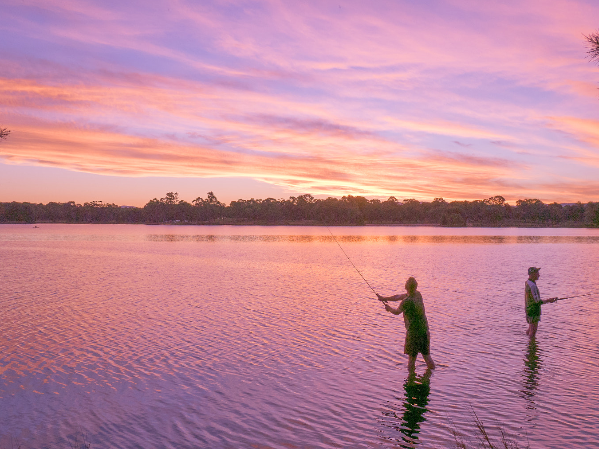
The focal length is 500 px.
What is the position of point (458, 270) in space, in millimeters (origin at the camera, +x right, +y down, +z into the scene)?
(11739, 3433, 37867)

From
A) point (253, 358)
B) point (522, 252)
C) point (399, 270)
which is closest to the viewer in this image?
point (253, 358)

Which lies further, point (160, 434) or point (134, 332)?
point (134, 332)

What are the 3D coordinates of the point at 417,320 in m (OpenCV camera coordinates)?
(2.66, 2.17, 11.51)

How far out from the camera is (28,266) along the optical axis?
36247 mm

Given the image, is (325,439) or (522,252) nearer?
(325,439)

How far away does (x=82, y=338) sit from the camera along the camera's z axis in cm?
1531

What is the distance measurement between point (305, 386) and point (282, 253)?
43.7 meters

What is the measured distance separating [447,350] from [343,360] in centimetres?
308

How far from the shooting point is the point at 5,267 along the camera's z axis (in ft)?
114

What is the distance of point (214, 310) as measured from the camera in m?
20.6

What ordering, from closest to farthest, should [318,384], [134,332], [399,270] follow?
1. [318,384]
2. [134,332]
3. [399,270]

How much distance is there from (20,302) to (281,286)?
525 inches

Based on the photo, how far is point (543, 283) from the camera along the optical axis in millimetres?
30325

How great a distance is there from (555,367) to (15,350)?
14198 mm

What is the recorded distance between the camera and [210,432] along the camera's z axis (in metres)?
8.36

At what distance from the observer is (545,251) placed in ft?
199

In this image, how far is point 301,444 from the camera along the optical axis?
7.85 meters

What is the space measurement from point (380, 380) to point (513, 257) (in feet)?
144

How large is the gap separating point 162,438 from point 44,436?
196 cm

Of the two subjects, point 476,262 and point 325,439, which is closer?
point 325,439

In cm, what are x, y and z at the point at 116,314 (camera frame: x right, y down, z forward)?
(-713, 350, 1931)

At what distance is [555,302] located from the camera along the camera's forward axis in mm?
22775
